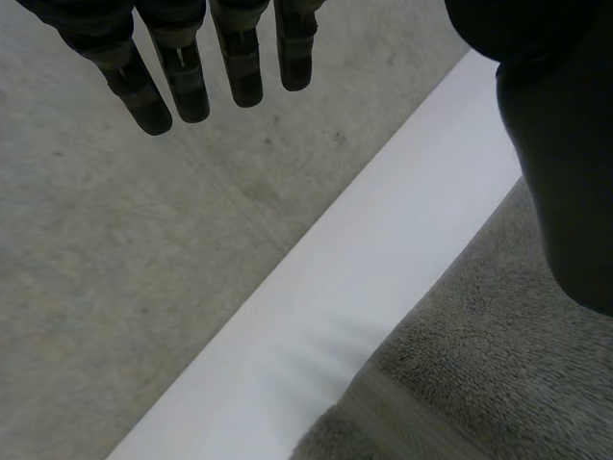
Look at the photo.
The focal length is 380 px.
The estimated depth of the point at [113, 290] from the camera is 49.9 cm.
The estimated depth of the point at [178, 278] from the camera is 53.9 cm.
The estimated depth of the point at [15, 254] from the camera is 45.1 cm.
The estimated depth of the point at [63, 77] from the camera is 47.8 cm.
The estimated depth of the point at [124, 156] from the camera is 51.0 cm.
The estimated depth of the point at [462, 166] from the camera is 46.2 cm.
